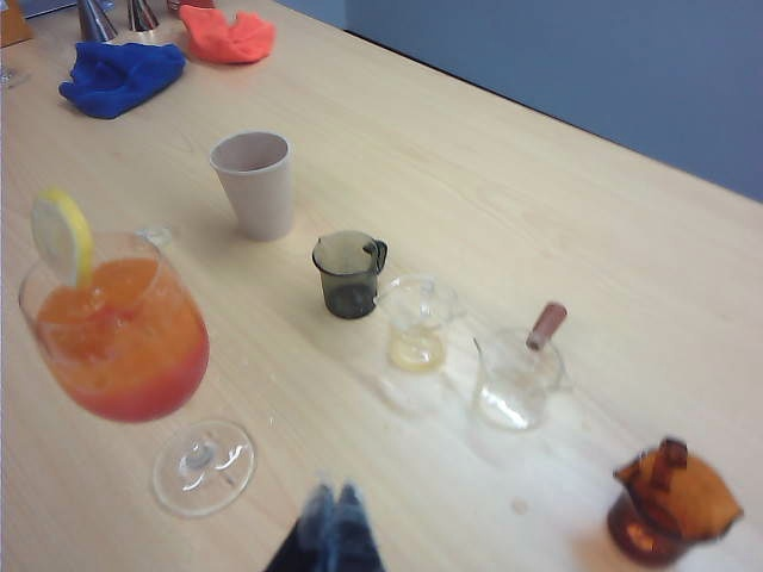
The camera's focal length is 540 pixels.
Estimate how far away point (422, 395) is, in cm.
43.8
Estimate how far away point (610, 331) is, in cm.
47.9
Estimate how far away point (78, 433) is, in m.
0.421
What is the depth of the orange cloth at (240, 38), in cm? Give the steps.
Real span ≈ 13.2 cm
Opposite edges: (188, 32), (274, 42)
Span in the image = √((274 - 188)² + (42 - 32)²) = 87 px
Depth = focal length · real span / span in the image = 540 · 13.2 / 87 = 81.9 cm
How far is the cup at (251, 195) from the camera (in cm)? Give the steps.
Real span ≈ 10.7 cm
Opposite edges: (248, 131), (254, 238)
Span in the image = √((254 - 248)² + (238 - 131)²) = 107 px
Depth = focal length · real span / span in the image = 540 · 10.7 / 107 = 54.0 cm
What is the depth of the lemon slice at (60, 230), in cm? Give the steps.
Real span ≈ 4.7 cm
Opposite edges: (49, 190), (76, 286)
Span in the image = √((76 - 49)² + (286 - 190)²) = 100 px
Depth = focal length · real span / span in the image = 540 · 4.7 / 100 = 25.4 cm
